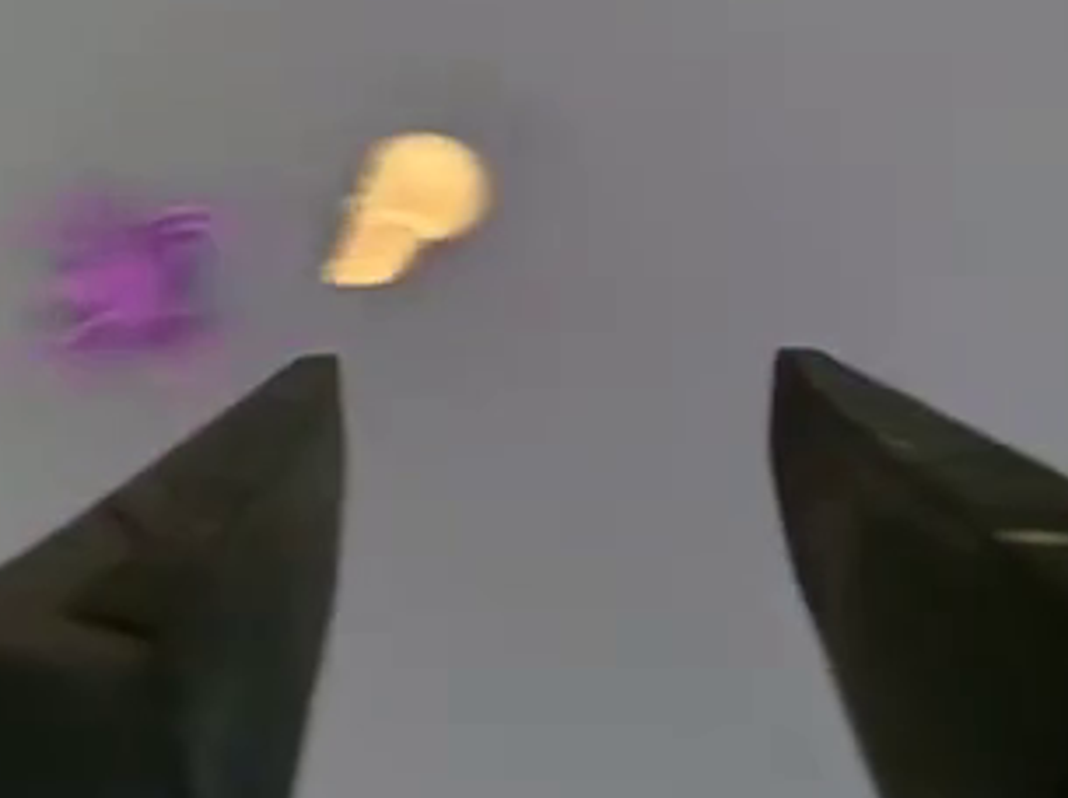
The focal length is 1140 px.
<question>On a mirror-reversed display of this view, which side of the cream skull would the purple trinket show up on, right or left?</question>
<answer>right</answer>
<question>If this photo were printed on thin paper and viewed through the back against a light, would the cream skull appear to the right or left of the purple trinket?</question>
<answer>left</answer>
